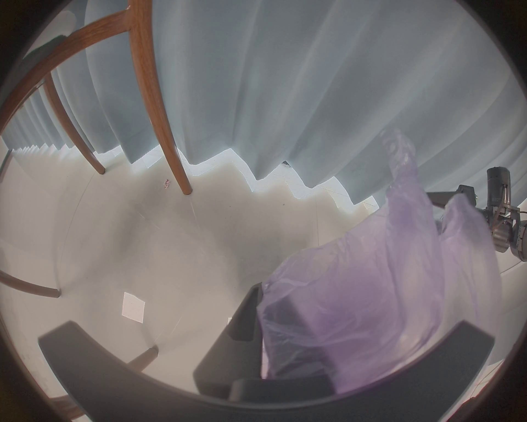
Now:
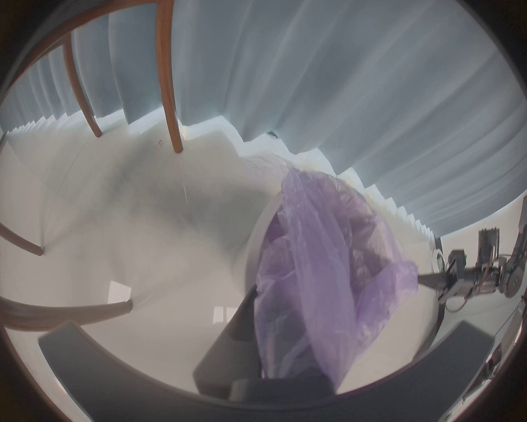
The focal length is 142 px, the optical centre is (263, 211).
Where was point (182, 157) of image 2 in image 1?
[193, 198]
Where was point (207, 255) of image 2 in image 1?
[227, 305]
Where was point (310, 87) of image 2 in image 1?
[329, 117]
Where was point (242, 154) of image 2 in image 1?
[256, 189]
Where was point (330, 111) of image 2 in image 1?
[353, 147]
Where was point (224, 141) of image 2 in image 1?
[235, 176]
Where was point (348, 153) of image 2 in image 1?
[368, 182]
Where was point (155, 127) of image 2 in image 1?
[159, 163]
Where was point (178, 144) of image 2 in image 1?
[186, 185]
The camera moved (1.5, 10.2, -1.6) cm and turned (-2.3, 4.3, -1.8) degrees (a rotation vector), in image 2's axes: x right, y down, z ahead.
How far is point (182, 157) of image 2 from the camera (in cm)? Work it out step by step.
In image 1: (193, 198)
Lens distortion: too large to triangulate
Depth ≈ 36.3 cm
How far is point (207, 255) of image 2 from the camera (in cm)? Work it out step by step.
In image 1: (227, 305)
Lens distortion: too large to triangulate
Depth ≈ 30.3 cm
